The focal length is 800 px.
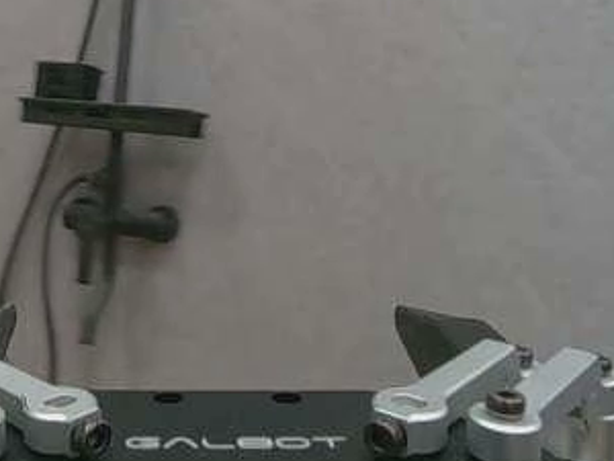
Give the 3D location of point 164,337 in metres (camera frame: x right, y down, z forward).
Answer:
(-0.230, 0.172, 1.308)

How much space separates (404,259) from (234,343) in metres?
0.295

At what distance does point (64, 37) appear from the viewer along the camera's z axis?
1.281 m

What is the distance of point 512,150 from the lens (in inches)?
47.48

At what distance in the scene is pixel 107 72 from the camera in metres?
1.269

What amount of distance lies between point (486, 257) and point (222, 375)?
44.2cm

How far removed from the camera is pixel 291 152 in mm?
1250

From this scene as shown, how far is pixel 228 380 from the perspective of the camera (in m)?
1.302

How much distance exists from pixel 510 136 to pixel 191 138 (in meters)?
0.462

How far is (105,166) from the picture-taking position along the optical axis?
4.103ft

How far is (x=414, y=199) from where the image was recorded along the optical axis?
1.233 metres

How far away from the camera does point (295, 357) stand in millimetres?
1281

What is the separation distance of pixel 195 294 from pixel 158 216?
0.456 feet

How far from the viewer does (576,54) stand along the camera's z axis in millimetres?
1181

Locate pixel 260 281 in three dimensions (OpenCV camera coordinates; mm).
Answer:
(-73, 78, 1277)

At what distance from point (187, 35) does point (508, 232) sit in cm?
56.6

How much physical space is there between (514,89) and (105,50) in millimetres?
632

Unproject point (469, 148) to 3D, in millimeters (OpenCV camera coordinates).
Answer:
(233, -122, 1215)
